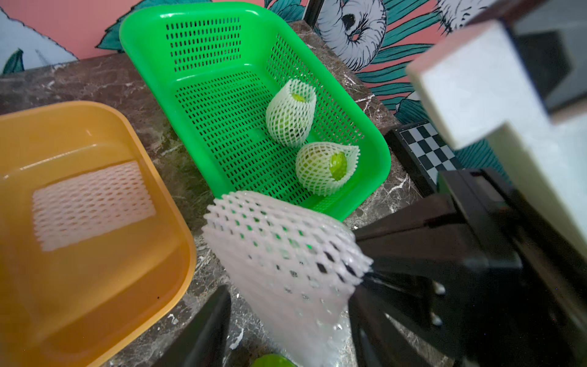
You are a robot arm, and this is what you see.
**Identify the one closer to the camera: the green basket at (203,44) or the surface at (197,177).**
surface at (197,177)

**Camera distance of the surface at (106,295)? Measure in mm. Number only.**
220

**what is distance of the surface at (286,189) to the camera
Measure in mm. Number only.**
337

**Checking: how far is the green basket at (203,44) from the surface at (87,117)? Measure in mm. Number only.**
207

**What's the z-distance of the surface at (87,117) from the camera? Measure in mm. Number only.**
246

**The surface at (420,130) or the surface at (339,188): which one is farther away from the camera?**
surface at (420,130)

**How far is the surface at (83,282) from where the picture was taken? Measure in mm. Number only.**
219

